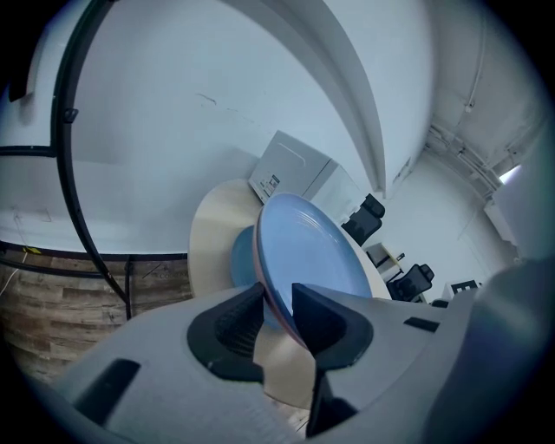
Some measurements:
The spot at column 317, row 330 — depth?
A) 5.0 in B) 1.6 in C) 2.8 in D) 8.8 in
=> C
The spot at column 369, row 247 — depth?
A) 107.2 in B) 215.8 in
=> A
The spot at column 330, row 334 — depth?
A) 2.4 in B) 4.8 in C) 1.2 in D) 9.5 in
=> A
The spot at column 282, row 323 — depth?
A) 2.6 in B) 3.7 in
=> B
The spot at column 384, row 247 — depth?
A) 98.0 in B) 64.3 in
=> A
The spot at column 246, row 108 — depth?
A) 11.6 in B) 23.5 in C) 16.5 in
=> C
